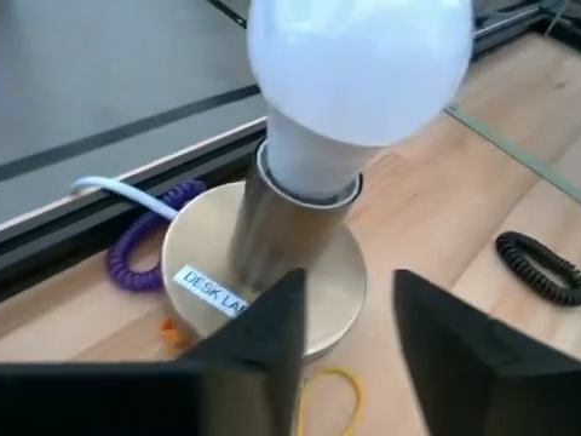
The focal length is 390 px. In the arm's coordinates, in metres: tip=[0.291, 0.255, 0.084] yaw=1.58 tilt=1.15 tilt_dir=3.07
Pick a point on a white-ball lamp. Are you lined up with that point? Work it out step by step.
White-ball lamp: pixel (338, 73)
Where the gripper would land, going straight down: (307, 403)
Offset right in the picture ~ -0.015 m, ignoring height (the point only appears right of the landing spot because of the viewpoint)
Offset up in the picture ~ 0.017 m
Picture right, in the arm's axes = (cos(yaw), sin(yaw)) = (cos(1.58), sin(1.58)) = (-0.009, 1.000)
Picture up, in the arm's axes = (-sin(yaw), cos(yaw)) = (-1.000, -0.009)
Move = offset right * picture right + offset up * picture up = -0.015 * (-0.009, 1.000) + 0.017 * (-1.000, -0.009) = (-0.017, -0.015) m
Goal = tip + move = (0.291, 0.255) + (-0.017, -0.015) = (0.274, 0.240) m
Distance to move = sqrt((-0.017)**2 + (-0.015)**2) = 0.023 m
Lined up (within 0.02 m)? 0.023 >= 0.02, so no
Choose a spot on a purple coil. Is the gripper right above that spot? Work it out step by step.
Purple coil: pixel (150, 247)
Where the gripper would land, going straight down: (307, 403)
Offset right in the picture ~ -0.082 m
Offset up in the picture ~ 0.067 m
Picture right, in the arm's axes = (cos(yaw), sin(yaw)) = (cos(1.58), sin(1.58)) = (-0.009, 1.000)
Picture up, in the arm's axes = (-sin(yaw), cos(yaw)) = (-1.000, -0.009)
Move = offset right * picture right + offset up * picture up = -0.082 * (-0.009, 1.000) + 0.067 * (-1.000, -0.009) = (-0.066, -0.083) m
Goal = tip + move = (0.291, 0.255) + (-0.066, -0.083) = (0.225, 0.172) m
Distance to move = sqrt((-0.066)**2 + (-0.083)**2) = 0.106 m
Lined up (within 0.02 m)? 0.106 >= 0.02, so no
